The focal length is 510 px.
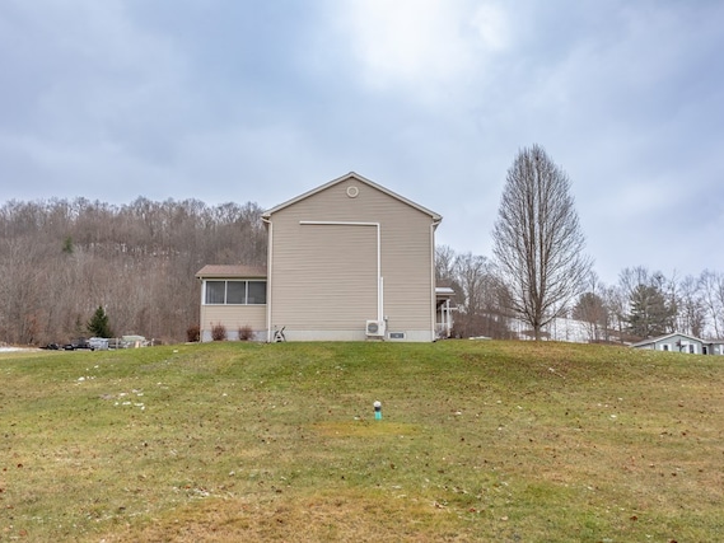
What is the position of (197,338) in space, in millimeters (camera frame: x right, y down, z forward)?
(-7842, 3226, 24364)

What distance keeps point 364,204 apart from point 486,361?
347 inches

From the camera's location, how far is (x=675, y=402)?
1237 centimetres

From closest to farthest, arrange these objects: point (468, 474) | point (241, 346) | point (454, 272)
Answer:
point (468, 474) → point (241, 346) → point (454, 272)

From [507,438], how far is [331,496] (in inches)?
172

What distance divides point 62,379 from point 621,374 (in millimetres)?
16365

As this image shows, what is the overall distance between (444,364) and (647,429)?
6.86 meters

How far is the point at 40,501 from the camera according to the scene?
5268mm

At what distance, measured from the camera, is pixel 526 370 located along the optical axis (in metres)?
15.5

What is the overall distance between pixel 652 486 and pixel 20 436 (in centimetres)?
943

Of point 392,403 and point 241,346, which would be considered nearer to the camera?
point 392,403

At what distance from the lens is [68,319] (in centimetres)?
5156

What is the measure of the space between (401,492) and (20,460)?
17.1ft

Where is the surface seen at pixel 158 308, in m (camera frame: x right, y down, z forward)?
(-22.07, 4.00, 55.37)

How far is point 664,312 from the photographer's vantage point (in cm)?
5717

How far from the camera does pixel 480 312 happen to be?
53.5 metres

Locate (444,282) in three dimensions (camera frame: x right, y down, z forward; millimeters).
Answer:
(8831, 1220, 53696)

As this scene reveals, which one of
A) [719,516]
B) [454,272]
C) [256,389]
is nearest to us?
[719,516]

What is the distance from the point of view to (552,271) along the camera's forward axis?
2381 cm

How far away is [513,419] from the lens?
10.4 meters

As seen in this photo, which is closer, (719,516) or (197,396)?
(719,516)

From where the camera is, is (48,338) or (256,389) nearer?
(256,389)

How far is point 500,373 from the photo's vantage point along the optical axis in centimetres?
1512
